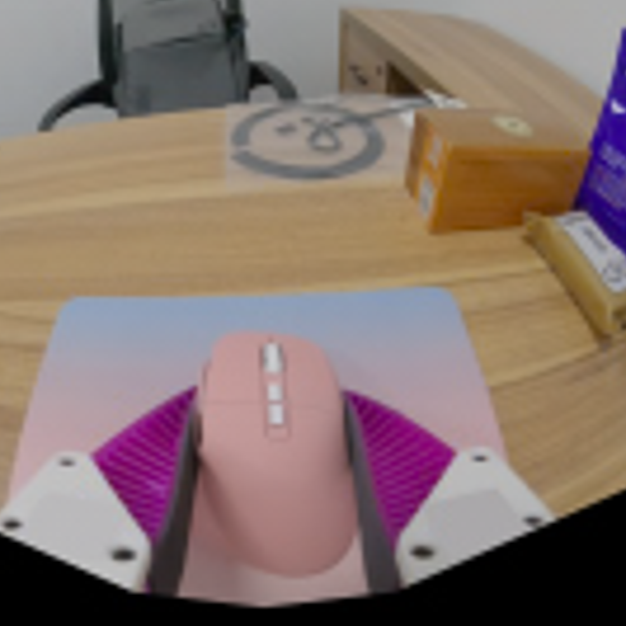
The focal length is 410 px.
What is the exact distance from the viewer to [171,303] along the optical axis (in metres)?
0.251

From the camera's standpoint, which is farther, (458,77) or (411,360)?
(458,77)

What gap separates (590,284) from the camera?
24.0 centimetres

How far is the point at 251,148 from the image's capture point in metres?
0.382

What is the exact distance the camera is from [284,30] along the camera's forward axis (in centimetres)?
126.7

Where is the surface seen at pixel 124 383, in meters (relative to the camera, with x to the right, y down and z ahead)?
(-0.103, 0.043, 0.212)

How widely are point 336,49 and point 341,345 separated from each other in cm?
152.2

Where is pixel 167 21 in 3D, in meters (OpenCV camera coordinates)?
(-0.354, -0.718, 0.790)

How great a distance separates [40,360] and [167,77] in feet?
2.833

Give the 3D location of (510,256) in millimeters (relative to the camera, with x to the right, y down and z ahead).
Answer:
(156, -37, 295)

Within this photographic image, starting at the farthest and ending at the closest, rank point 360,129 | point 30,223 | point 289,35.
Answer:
point 289,35, point 360,129, point 30,223

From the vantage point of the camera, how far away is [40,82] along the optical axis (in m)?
1.189

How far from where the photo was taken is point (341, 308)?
257 millimetres

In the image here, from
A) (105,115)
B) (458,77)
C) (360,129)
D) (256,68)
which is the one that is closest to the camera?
(360,129)

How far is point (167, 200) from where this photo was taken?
1.068 ft

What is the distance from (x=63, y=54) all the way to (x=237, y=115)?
1.340 metres

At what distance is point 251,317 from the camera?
0.248 m

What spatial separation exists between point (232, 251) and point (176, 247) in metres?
0.043

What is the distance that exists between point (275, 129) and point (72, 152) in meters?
0.233

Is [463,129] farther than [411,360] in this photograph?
Yes

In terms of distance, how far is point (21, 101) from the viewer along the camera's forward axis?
1.222 meters

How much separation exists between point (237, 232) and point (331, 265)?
0.077 meters
